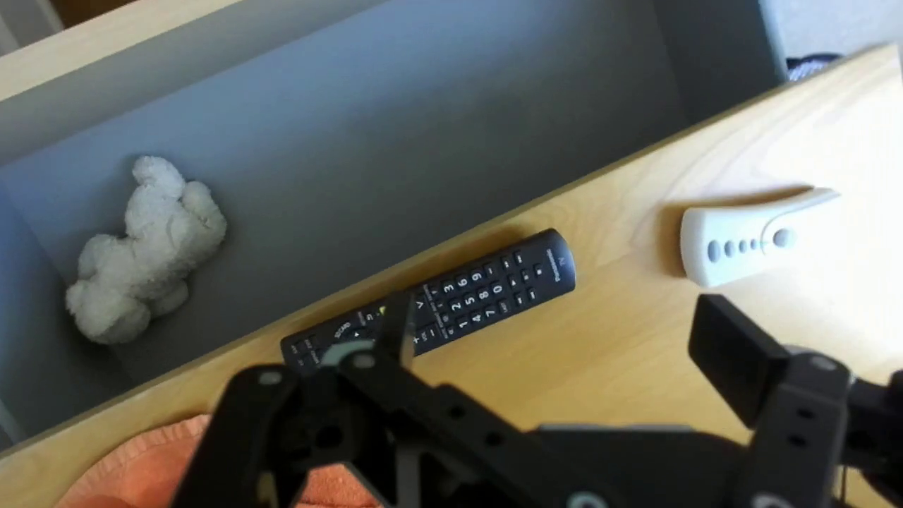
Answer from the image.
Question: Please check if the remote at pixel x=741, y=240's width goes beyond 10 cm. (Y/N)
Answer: N

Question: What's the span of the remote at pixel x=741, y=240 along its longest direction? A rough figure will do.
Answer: roughly 11 cm

